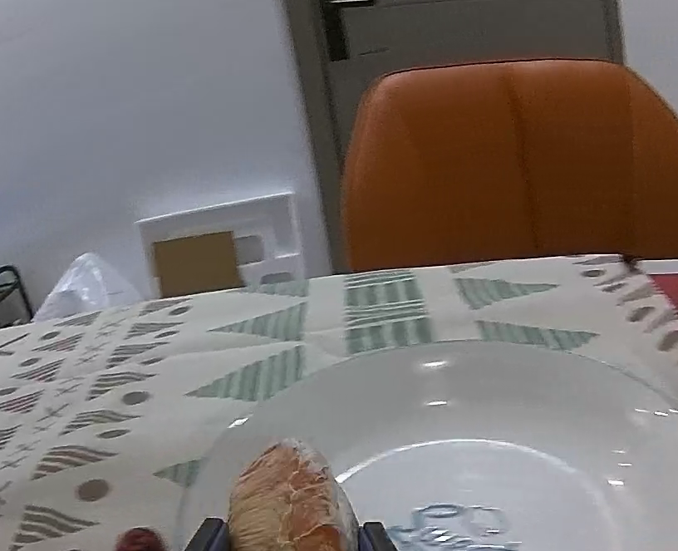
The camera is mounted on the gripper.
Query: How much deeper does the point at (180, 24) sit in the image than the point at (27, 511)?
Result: 129.9 centimeters
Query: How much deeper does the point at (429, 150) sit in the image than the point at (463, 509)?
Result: 47.4 centimeters
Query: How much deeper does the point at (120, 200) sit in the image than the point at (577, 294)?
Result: 133.2 centimeters
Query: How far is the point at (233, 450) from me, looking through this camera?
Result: 25.8 centimeters
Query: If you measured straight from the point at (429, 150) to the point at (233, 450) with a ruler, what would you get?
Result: 53.6 centimeters
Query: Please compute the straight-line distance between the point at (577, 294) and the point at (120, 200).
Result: 158.1 centimeters
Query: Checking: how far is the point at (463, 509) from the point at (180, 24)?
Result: 162.8 centimeters
